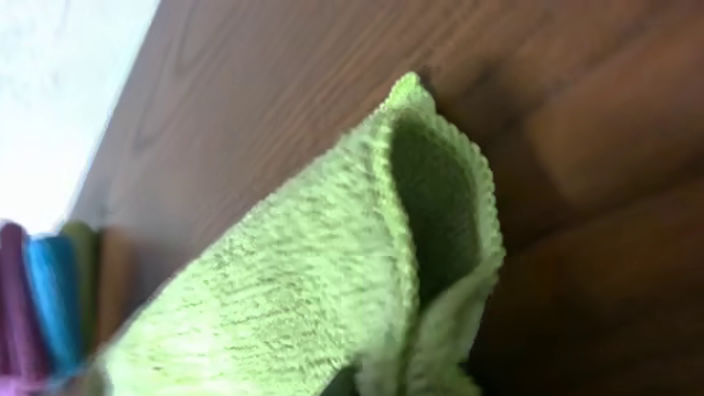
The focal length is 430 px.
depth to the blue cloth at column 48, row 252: 35.9 centimeters
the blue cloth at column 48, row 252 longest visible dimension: 12.0 centimeters
